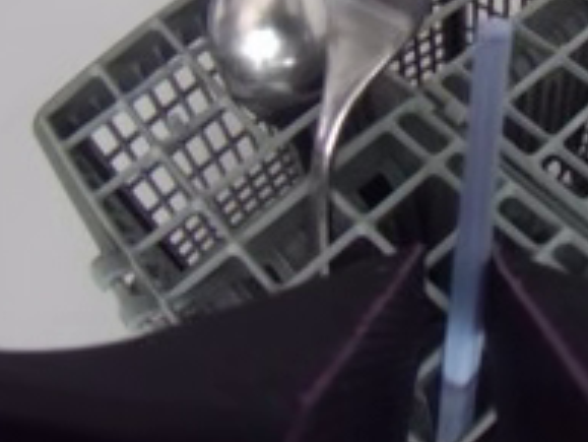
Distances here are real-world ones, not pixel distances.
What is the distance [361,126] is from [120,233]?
5.7 cm

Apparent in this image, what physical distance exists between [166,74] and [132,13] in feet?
0.690

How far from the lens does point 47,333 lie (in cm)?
27.6

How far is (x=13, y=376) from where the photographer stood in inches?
1.89

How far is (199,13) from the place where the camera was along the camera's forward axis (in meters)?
0.171

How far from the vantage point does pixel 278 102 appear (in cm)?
14.7

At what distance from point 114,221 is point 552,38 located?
0.111 metres

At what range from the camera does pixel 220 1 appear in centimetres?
14.0

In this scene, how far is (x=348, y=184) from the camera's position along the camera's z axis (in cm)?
14.2

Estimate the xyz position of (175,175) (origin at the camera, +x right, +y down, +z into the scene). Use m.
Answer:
(-0.026, -0.009, 0.149)

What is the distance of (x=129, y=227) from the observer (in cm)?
15.1

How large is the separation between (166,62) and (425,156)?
7.3cm

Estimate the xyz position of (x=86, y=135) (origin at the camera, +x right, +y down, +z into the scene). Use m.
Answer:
(-0.050, -0.018, 0.161)

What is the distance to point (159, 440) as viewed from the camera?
0.043 meters

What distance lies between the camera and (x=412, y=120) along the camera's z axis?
14.3cm

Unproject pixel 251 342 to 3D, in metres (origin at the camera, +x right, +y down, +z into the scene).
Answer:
(-0.004, 0.011, 0.063)

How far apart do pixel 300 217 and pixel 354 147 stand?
0.018 meters
